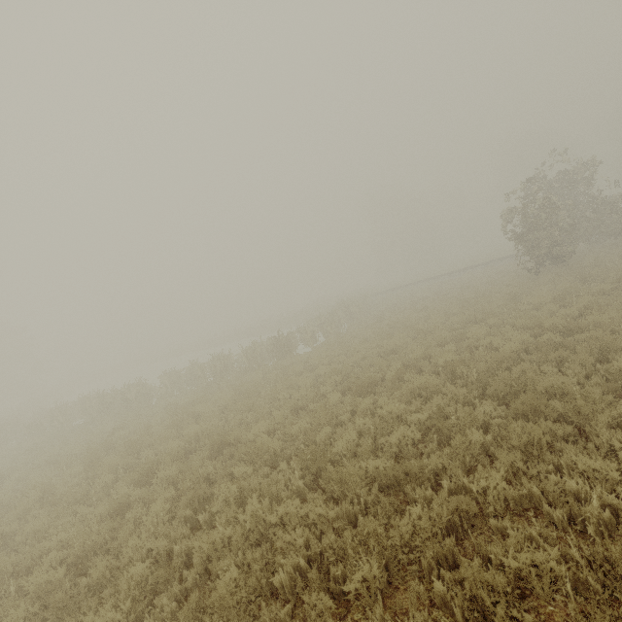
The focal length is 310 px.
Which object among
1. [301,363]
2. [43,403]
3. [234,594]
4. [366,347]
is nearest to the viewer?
[234,594]

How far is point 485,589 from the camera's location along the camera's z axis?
2.94 meters

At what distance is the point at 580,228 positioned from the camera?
20.6m

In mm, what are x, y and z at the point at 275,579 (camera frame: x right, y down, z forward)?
(-473, 3585, 4148)

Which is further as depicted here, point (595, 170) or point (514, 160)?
point (514, 160)

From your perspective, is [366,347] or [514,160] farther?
[514,160]

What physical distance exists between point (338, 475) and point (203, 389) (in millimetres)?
13386

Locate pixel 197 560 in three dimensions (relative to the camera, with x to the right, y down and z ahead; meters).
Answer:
(-1.79, 3.95, 4.93)

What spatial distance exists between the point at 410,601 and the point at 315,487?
3131 mm

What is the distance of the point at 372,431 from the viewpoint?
23.2 feet

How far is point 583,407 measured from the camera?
17.3 ft

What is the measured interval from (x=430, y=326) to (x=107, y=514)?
44.9 ft

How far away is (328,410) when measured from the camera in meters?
8.70

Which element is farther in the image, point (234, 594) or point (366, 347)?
point (366, 347)

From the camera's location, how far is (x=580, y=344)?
7.90m

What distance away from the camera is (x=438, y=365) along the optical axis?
390 inches

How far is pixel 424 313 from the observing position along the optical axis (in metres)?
18.5

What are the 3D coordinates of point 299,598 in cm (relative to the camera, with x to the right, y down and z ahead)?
(-15, 380, 411)

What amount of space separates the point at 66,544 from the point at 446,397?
895 centimetres

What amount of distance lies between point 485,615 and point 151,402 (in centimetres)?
1930

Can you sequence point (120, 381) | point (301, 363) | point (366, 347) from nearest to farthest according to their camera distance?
point (366, 347) < point (301, 363) < point (120, 381)
